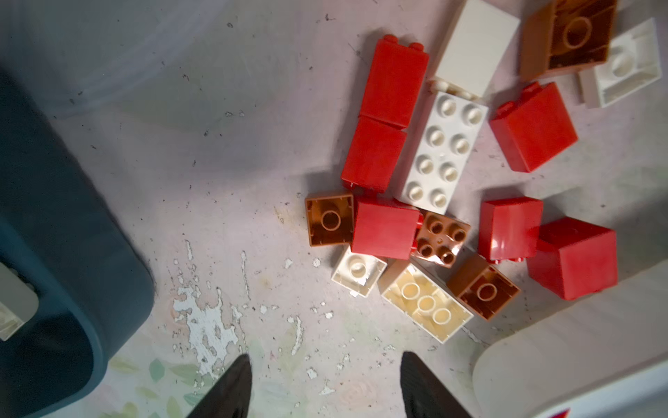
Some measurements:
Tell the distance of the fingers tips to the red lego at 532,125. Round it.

17 cm.

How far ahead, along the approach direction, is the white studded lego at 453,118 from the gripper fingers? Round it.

9 cm.

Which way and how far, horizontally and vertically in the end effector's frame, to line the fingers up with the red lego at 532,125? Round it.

Right 13 cm / up 7 cm.

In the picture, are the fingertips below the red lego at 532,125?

Yes.

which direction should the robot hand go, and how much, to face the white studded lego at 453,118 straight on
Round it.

Right 8 cm / up 8 cm.

